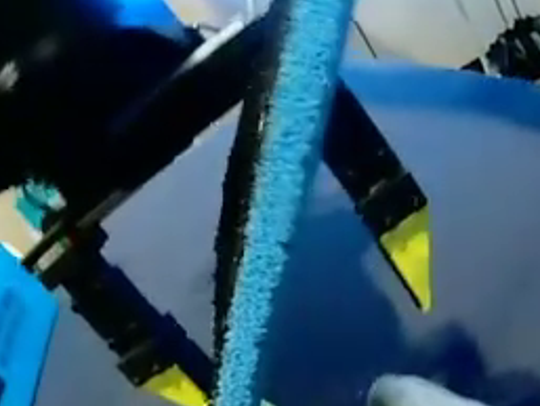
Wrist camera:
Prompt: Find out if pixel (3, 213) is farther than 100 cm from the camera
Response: yep

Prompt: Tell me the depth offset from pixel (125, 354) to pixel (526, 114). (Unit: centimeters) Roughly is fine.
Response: About 20 cm further away.

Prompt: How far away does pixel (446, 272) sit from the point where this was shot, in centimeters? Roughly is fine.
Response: Estimated at 27 cm.

